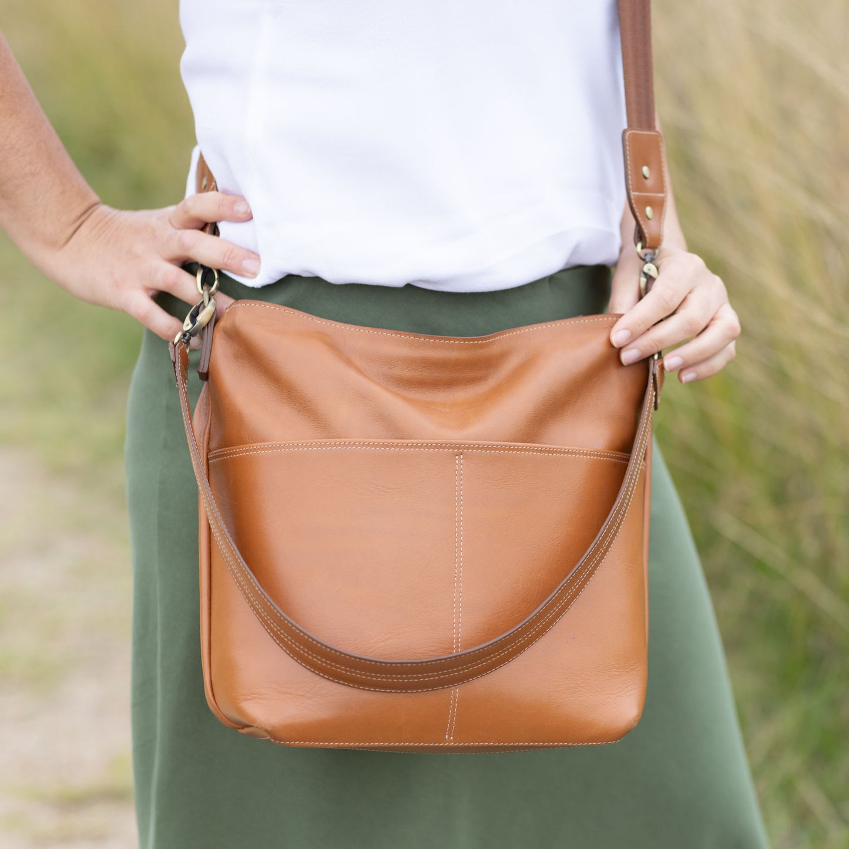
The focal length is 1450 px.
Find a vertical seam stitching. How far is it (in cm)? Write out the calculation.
Position in the image: (459, 584)
Endpoints: (452, 740), (462, 454)
Apparent span = sqrt((462 - 452)**2 + (740 - 454)**2) = 286 px
True span ~ 17.9 cm
Distance = focal length * true span / apparent span = 1450 * 17.9 / 286 = 90.8 cm
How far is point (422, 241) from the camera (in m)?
0.938
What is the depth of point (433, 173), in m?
0.925
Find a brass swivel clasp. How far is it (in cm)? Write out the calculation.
Position in the image: (200, 306)
Endpoints: (186, 344), (214, 268)
Apparent span = sqrt((214 - 186)**2 + (344 - 268)**2) = 81 px
True span ~ 5.4 cm
Distance = focal length * true span / apparent span = 1450 * 5.4 / 81 = 96.7 cm
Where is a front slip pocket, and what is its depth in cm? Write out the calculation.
Position in the image: (412, 535)
Endpoints: (235, 535), (595, 532)
Apparent span = sqrt((595 - 235)**2 + (535 - 532)**2) = 360 px
True span ~ 22.7 cm
Distance = focal length * true span / apparent span = 1450 * 22.7 / 360 = 91.4 cm
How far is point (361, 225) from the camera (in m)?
0.935
